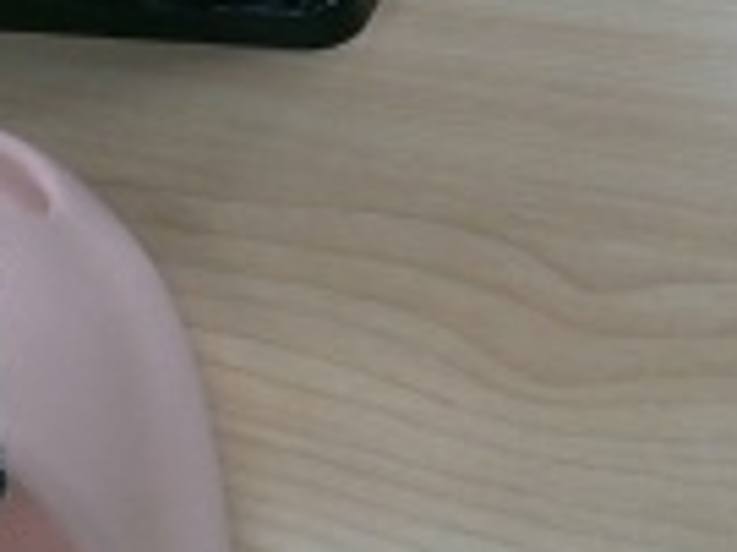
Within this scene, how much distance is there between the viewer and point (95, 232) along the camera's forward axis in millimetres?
238

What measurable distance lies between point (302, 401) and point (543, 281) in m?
0.06

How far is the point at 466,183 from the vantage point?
0.28 m

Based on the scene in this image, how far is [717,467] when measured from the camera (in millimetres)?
215

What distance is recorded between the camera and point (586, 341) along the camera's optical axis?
239mm

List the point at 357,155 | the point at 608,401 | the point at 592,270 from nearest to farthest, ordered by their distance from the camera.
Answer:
the point at 608,401 < the point at 592,270 < the point at 357,155

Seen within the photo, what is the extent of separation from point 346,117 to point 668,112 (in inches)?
3.06

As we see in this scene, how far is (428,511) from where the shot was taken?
0.22 meters

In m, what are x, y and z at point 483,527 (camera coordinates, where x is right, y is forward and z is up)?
(0.020, 0.215, -0.045)

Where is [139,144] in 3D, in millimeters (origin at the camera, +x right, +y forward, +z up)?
(-60, 306, 34)

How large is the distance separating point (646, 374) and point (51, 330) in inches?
4.40

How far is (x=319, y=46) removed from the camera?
32.0cm

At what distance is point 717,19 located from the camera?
0.30 meters

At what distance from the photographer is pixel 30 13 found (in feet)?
1.15

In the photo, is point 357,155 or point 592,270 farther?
point 357,155

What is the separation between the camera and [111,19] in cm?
33.9

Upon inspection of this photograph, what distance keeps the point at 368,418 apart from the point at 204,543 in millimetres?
46

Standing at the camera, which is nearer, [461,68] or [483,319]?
[483,319]

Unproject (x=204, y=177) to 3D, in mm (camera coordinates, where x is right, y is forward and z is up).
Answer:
(-41, 292, 25)

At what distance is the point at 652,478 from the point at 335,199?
0.10 metres

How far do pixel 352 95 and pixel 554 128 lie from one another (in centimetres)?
5.4

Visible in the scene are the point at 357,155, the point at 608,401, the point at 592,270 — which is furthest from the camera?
the point at 357,155
